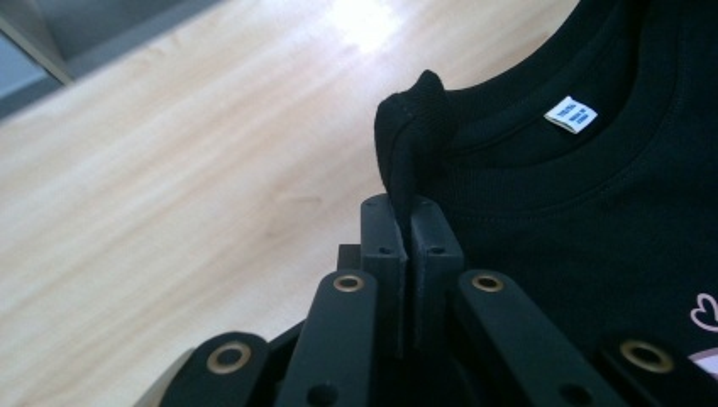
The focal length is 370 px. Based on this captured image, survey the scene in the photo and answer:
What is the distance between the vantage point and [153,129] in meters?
0.222

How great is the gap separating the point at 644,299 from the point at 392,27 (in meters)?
0.202

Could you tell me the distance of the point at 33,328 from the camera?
6.75 inches

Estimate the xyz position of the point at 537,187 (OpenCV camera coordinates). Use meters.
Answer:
(0.075, -0.007, 0.154)

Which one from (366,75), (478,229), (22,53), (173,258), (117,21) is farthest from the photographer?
(117,21)

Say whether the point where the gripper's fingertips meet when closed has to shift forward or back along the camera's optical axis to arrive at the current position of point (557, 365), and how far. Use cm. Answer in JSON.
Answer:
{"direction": "back", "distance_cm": 6.1}

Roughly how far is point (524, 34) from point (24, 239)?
307 mm

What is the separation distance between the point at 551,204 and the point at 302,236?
111mm

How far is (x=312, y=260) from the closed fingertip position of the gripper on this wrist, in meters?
0.069

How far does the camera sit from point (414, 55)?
22.6 centimetres

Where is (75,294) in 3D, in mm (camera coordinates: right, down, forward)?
(-138, 44, 177)

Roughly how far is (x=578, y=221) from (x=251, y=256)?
14.5cm

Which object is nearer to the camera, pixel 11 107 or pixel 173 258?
pixel 173 258

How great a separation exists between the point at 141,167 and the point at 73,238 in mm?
50

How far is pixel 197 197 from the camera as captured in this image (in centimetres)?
19.5

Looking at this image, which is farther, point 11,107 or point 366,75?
point 11,107

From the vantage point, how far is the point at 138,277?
17.8 cm

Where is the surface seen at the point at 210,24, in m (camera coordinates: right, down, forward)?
(-0.107, -0.129, 0.264)

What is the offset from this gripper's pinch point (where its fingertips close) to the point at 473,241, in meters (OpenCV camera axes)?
(0.035, 0.007, 0.031)

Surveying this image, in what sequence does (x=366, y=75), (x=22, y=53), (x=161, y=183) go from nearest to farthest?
(x=161, y=183), (x=366, y=75), (x=22, y=53)

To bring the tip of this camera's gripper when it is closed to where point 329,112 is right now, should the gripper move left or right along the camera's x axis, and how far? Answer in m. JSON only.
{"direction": "left", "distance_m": 0.027}

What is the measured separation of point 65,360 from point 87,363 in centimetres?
1.1

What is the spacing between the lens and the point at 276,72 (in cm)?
23.3

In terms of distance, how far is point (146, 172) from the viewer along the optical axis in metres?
0.207

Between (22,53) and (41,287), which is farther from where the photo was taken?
(22,53)

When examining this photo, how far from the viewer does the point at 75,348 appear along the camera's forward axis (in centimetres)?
16.5

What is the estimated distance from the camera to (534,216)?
0.150 meters
